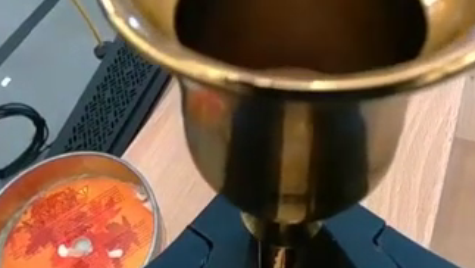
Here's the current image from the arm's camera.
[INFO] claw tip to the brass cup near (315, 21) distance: 4.2cm.
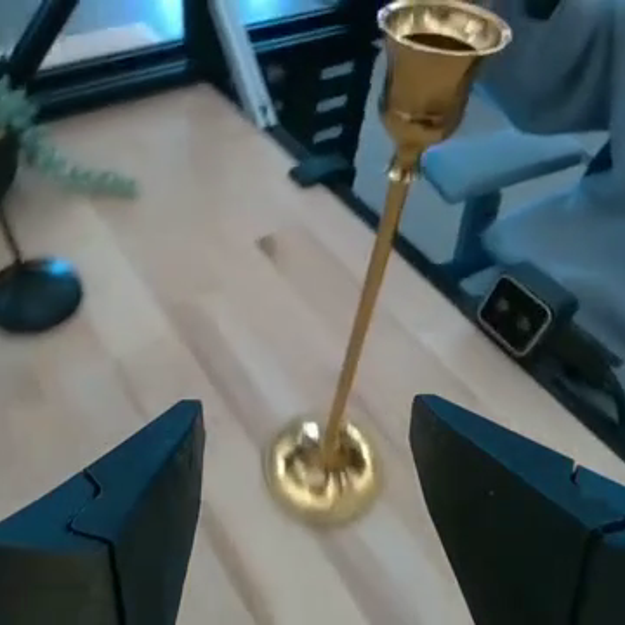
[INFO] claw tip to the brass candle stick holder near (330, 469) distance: 21.0cm.
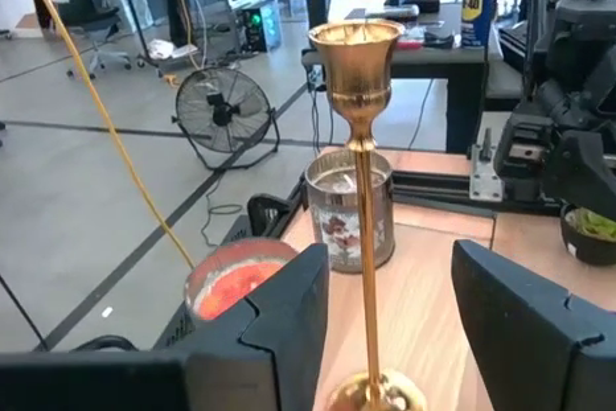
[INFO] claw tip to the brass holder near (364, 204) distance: 7.7cm.
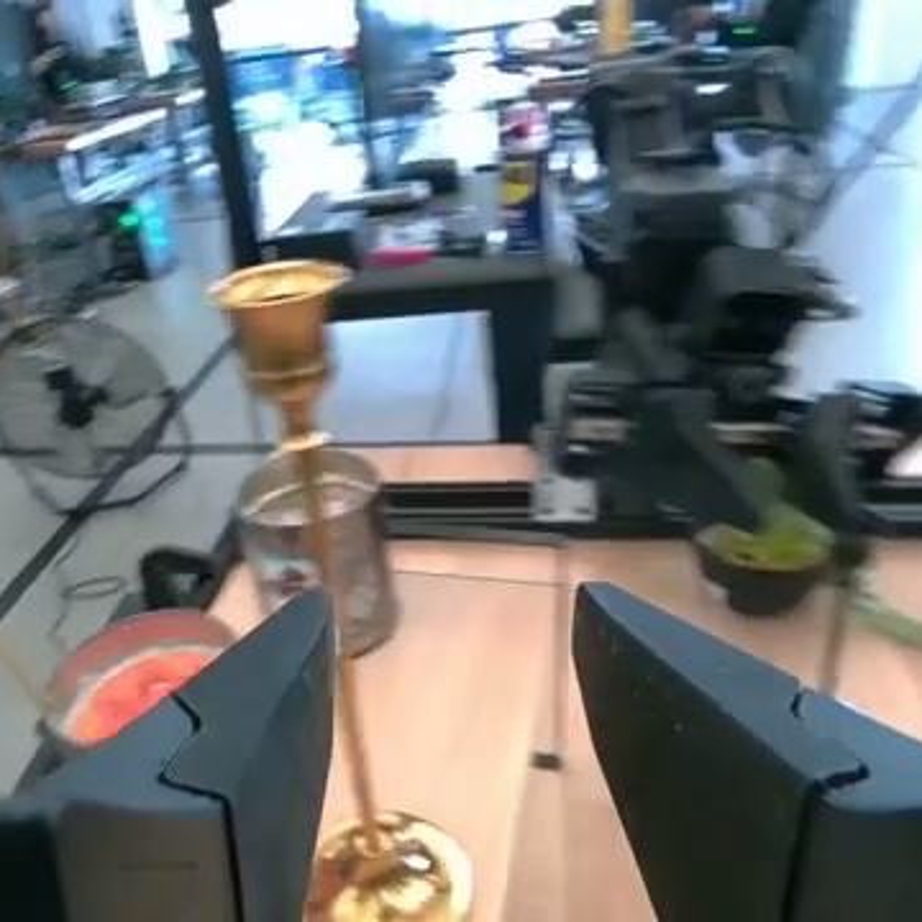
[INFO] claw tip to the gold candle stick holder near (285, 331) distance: 11.4cm.
